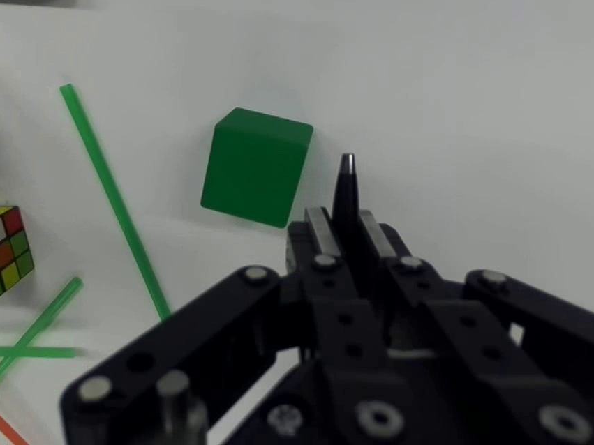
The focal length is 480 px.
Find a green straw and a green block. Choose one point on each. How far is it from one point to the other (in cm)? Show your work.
Green straw: pixel (72, 100), depth ≈ 31.1 cm
Green block: pixel (261, 142), depth ≈ 24.7 cm
Offset in the image plane ≈ 12.5 cm
Depth offset = 31.1 − 24.7 = 6.4 cm
Total distance = √(offset in the image plane² + depth offset²) = √(12.5² + 6.4²) = 14.0 cm
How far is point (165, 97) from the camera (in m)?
0.30
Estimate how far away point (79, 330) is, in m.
0.39
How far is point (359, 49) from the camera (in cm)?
26.8
